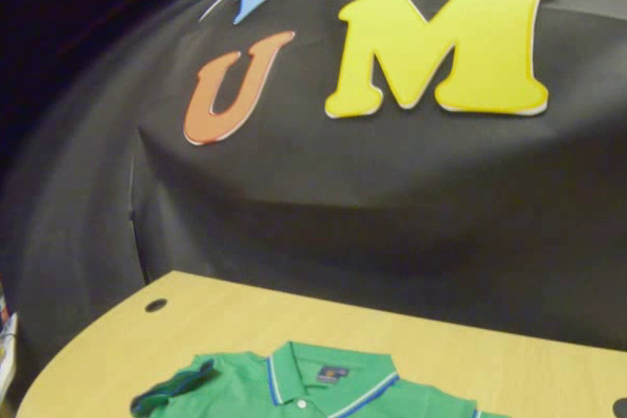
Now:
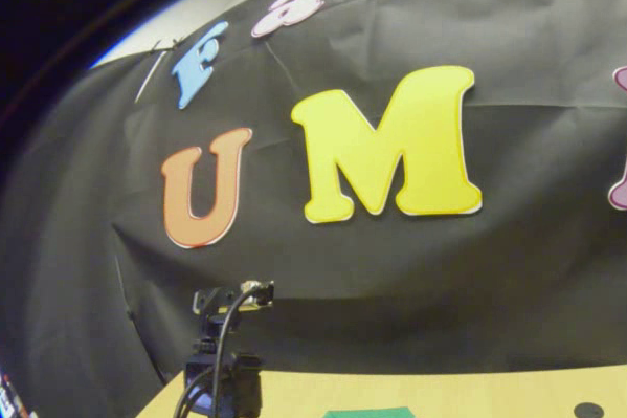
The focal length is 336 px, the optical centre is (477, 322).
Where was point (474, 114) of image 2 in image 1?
[552, 16]
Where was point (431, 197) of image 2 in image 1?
[481, 91]
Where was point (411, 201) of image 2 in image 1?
[455, 94]
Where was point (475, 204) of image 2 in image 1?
[538, 104]
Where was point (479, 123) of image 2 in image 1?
[558, 25]
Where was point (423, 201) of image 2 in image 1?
[470, 95]
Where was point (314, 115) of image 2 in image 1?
[363, 11]
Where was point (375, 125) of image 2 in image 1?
[429, 18]
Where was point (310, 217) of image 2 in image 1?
[330, 110]
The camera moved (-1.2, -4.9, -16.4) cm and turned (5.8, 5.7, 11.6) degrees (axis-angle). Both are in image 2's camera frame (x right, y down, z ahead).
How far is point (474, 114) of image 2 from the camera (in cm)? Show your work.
In image 1: (552, 16)
Lens distortion: too large to triangulate
Estimated depth ≈ 44.3 cm
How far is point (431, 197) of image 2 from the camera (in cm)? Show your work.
In image 1: (481, 91)
Lens distortion: too large to triangulate
Estimated depth ≈ 52.4 cm
